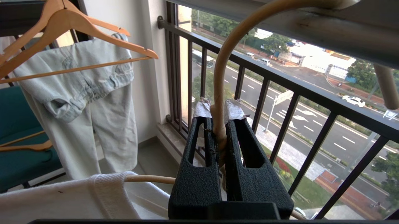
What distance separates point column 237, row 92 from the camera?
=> Estimated at 806 millimetres.
